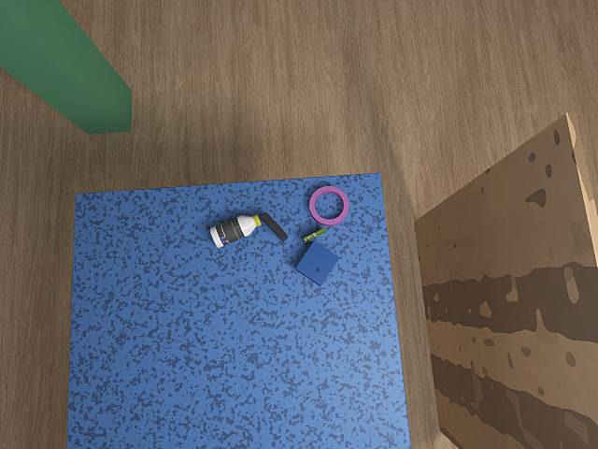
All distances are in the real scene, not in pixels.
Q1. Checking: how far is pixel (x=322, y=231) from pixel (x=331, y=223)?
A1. Approximately 4 cm

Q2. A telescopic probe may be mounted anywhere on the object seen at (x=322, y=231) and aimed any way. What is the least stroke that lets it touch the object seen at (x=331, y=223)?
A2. Approximately 1 cm

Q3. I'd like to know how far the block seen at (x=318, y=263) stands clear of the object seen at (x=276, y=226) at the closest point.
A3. Approximately 6 cm

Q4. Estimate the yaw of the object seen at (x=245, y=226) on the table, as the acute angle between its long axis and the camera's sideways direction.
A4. Approximately 23°

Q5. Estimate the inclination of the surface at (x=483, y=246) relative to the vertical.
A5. Approximately 0°

